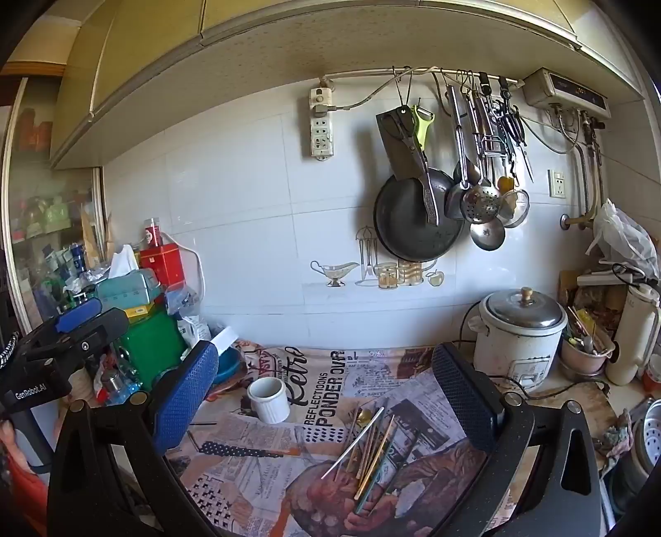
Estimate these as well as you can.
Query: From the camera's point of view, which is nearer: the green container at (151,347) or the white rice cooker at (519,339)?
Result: The white rice cooker.
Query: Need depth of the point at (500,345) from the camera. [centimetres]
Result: 47.0 centimetres.
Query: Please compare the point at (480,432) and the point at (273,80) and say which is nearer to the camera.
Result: The point at (480,432).
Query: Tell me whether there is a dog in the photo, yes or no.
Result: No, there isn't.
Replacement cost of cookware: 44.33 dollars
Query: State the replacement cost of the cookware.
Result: 44.33 dollars
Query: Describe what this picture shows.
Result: A wide-angle view of a kitchen counter covered in newspaper, with a white cup and a pile of thin sticks on it, utensils hanging on a tiled wall, and dark gripper jaws in the foreground.
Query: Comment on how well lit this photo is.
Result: The scene is evenly and fairly brightly lit, with dark corners at the edges of the frame.
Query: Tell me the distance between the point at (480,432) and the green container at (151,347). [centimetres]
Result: 77.2 centimetres.
